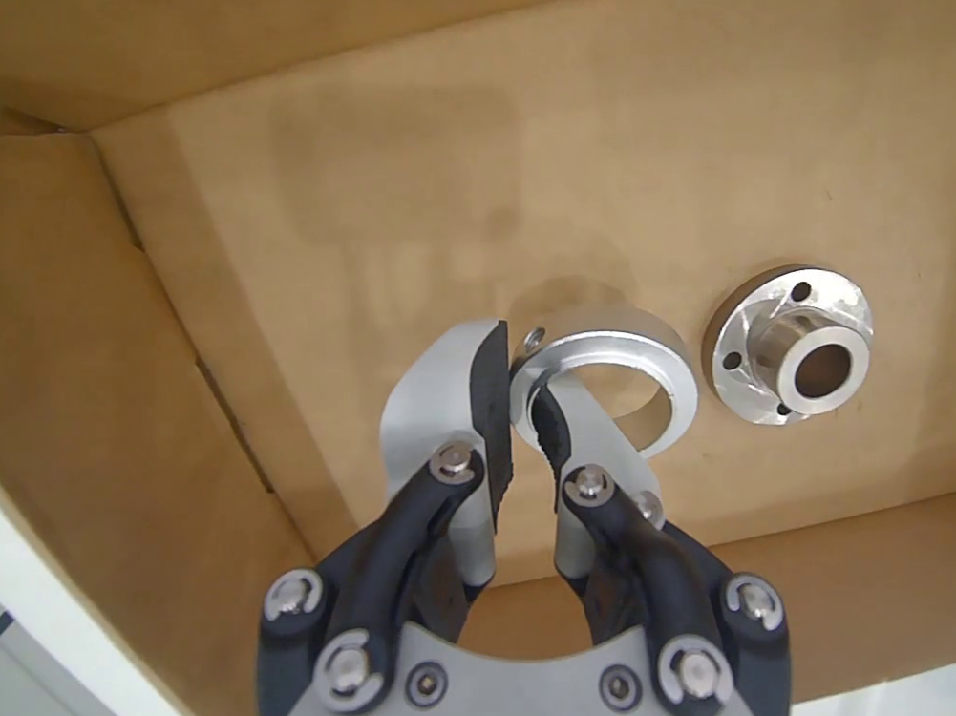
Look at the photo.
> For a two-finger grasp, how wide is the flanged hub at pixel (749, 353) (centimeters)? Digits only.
5.6
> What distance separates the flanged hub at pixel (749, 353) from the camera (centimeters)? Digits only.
14.8
